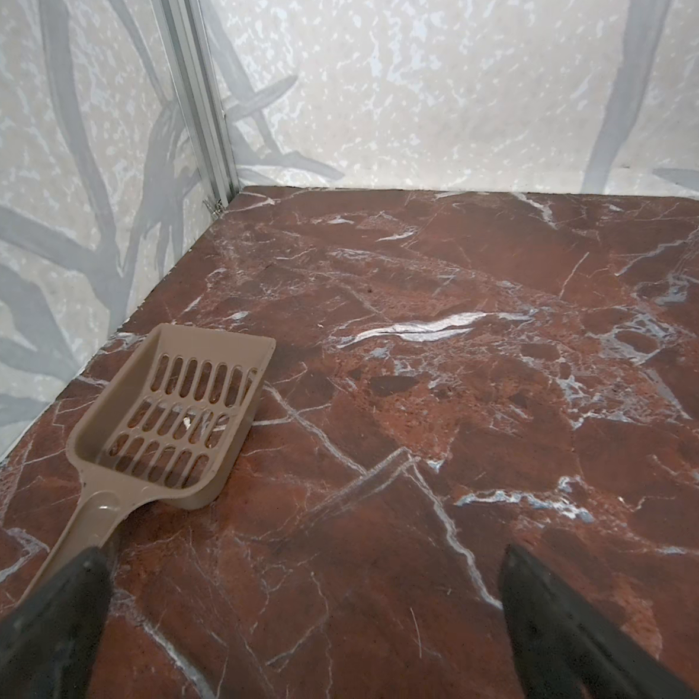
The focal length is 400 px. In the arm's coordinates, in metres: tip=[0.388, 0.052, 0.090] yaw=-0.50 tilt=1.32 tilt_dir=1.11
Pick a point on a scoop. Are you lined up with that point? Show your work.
Scoop: pixel (173, 412)
Where the gripper would land if lowered vertically: (328, 664)
Gap right in the image ≈ -0.085 m
Gap up in the image ≈ 0.116 m
Image right, in the arm's axes = (cos(yaw), sin(yaw)) = (cos(-0.50), sin(-0.50)) = (0.878, -0.479)
Image up, in the arm's axes = (-sin(yaw), cos(yaw)) = (0.479, 0.878)
Move = gap right × image right + gap up × image up = -0.085 × (0.878, -0.479) + 0.116 × (0.479, 0.878) = (-0.019, 0.143) m
Goal = tip + move = (0.388, 0.052) + (-0.019, 0.143) = (0.369, 0.195) m
Length of the move = √((-0.019)² + 0.143²) = 0.144 m
Lined up (within 0.02 m)? 0.144 ≥ 0.02, so no
